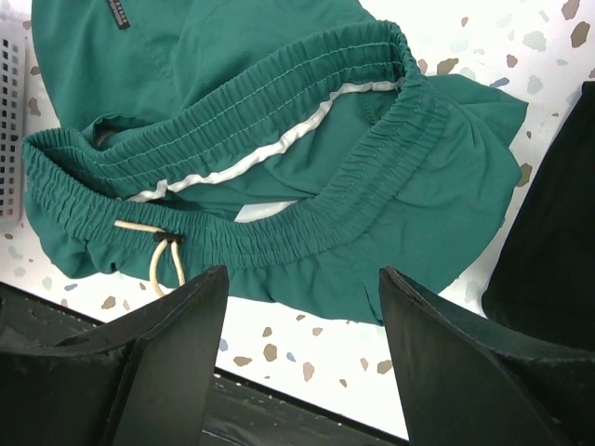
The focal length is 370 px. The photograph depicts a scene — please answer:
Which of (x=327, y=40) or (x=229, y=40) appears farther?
(x=229, y=40)

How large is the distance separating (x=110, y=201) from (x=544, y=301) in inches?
13.33

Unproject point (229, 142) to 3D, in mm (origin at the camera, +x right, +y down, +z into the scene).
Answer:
(-55, -62, 264)

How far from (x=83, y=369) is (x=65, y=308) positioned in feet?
1.336

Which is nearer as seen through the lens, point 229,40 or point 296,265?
point 229,40

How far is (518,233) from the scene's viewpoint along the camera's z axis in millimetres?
312

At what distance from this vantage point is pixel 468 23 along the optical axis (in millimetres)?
305

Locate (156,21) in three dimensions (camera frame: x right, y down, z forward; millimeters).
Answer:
(-118, -164, 287)

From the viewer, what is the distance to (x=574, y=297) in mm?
275

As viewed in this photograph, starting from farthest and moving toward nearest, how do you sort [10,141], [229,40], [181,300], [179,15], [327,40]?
[10,141] → [179,15] → [229,40] → [327,40] → [181,300]

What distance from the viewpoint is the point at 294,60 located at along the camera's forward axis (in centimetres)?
23.9

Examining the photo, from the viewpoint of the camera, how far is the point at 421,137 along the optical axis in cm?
23.9

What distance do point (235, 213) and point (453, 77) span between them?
205mm

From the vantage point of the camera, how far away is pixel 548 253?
0.297 meters

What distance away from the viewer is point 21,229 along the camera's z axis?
1.261 feet

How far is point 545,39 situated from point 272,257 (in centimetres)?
29.0

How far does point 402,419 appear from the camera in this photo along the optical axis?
348 mm

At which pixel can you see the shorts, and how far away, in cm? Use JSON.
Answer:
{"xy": [280, 140], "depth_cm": 26.5}
